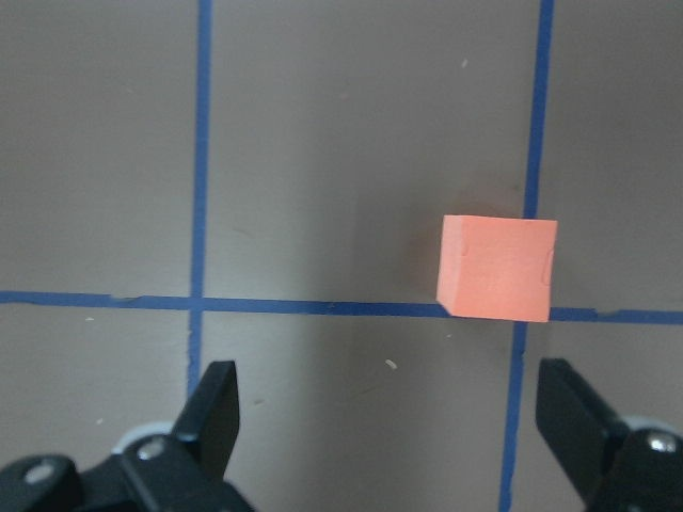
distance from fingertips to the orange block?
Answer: Roughly 6.7 in.
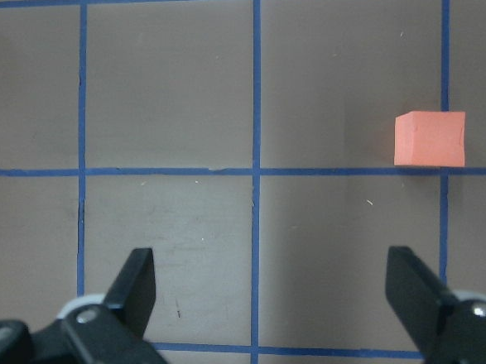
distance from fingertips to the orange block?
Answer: Roughly 13.9 in.
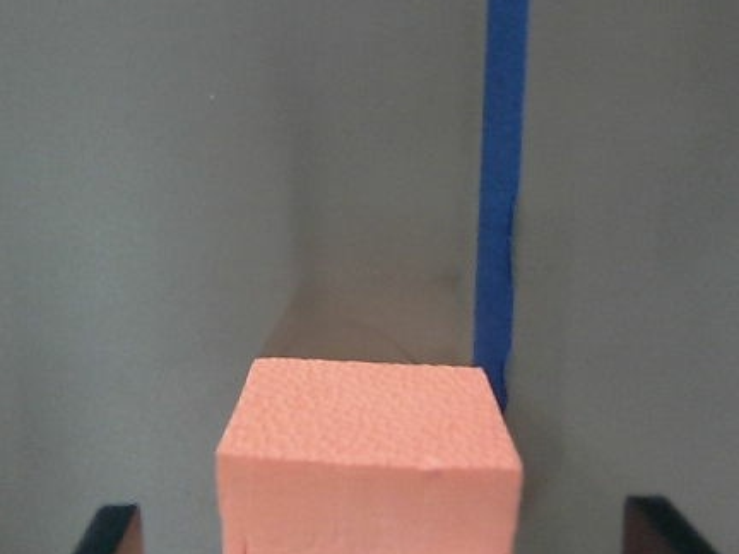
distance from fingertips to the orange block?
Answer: Roughly 0.7 in.
